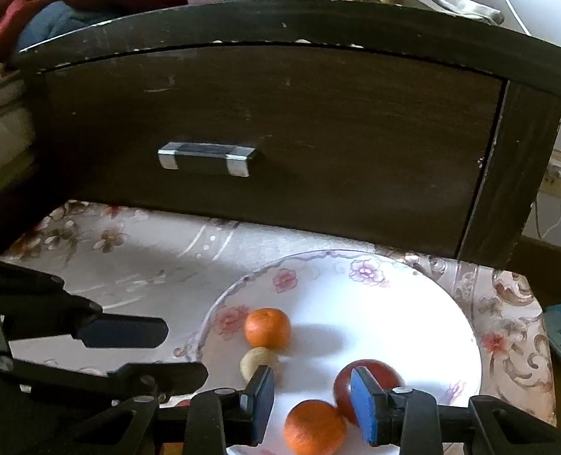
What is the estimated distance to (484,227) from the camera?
0.252 metres

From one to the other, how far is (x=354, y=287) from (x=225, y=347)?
103 mm

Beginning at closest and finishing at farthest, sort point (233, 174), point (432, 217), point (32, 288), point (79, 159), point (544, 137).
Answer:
1. point (32, 288)
2. point (544, 137)
3. point (432, 217)
4. point (233, 174)
5. point (79, 159)

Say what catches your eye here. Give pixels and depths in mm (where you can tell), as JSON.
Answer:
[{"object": "dark wooden nightstand", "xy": [289, 133], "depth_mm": 276}, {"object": "tan fruit", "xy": [257, 360]}, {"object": "oranges", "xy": [267, 328], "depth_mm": 224}, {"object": "dark red fruit", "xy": [382, 375]}, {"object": "white floral plate", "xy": [414, 293], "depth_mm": 243}]

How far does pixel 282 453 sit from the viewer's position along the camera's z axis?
0.560ft

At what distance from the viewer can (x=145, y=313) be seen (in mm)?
282

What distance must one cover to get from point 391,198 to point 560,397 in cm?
49.6

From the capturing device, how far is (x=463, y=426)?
0.073m

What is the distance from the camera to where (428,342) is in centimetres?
21.8

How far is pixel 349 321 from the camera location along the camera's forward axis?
0.820ft

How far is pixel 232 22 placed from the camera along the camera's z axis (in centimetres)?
23.8

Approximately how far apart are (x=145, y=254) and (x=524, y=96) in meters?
0.335

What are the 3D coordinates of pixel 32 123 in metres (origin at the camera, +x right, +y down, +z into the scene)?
(-0.314, -0.144, 0.382)

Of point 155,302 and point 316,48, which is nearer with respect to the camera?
point 316,48

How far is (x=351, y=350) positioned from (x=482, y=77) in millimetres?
201

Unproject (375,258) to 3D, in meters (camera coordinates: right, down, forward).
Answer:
(0.069, 0.022, 0.263)

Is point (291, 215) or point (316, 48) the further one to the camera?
point (291, 215)

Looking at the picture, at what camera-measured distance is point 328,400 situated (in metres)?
0.204
